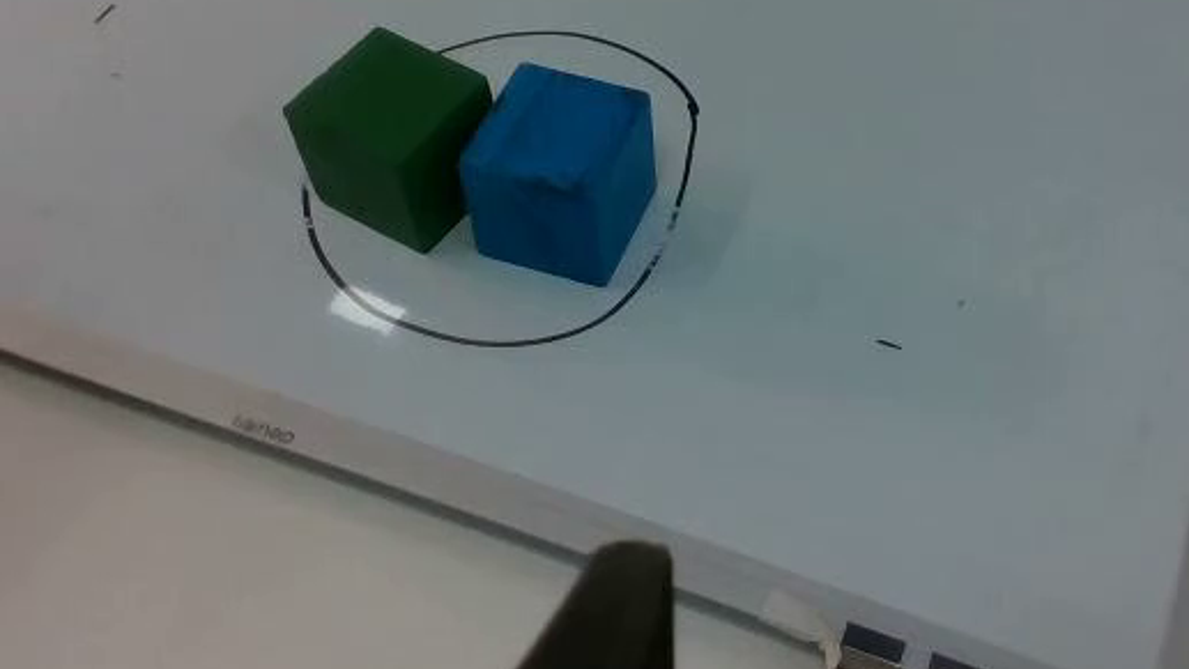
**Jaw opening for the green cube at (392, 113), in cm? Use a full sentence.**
The true width of the green cube at (392, 113) is 5.8 cm.

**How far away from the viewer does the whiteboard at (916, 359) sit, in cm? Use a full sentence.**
In this image, the depth of the whiteboard at (916, 359) is roughly 46.4 cm.

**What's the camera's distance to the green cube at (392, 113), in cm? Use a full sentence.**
Looking through the camera, the green cube at (392, 113) is about 46.9 cm away.

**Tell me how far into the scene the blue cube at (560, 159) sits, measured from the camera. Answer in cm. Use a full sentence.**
The distance from the camera to the blue cube at (560, 159) is 45.1 cm.

